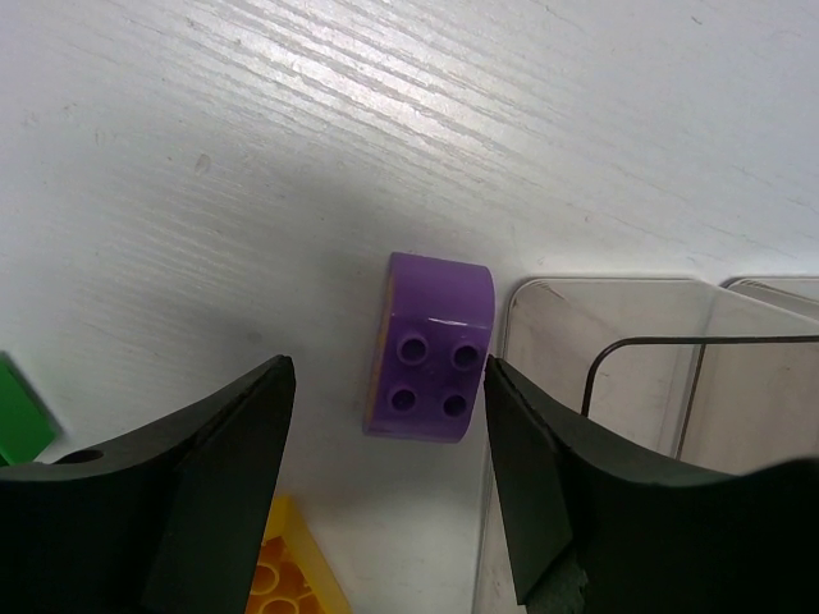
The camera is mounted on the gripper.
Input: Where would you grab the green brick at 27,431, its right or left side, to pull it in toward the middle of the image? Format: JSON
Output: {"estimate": "right"}
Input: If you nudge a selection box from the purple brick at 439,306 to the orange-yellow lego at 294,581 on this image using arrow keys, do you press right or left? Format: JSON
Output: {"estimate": "left"}
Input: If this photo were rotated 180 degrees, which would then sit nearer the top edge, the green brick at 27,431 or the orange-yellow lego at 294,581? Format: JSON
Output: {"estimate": "the orange-yellow lego"}
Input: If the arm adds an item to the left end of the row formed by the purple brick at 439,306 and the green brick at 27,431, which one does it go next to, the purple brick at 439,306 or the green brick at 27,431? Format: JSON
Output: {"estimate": "the green brick"}
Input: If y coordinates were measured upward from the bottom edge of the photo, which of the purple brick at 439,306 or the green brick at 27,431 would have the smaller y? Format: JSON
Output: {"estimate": "the green brick"}
